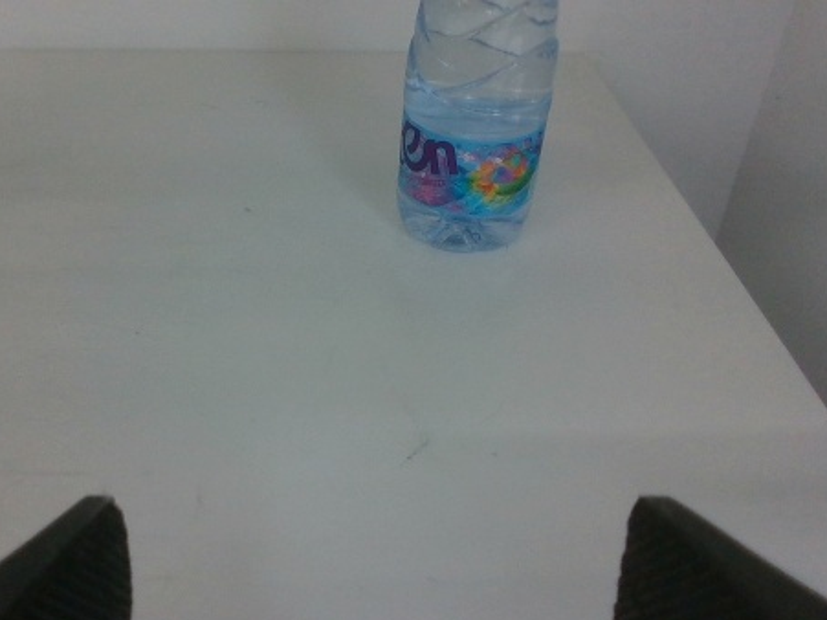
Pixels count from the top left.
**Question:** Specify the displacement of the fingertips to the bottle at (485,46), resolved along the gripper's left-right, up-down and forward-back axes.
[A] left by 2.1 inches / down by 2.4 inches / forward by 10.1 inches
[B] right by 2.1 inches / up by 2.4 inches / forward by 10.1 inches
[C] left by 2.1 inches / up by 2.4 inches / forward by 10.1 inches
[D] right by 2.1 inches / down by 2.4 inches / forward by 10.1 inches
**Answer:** [B]

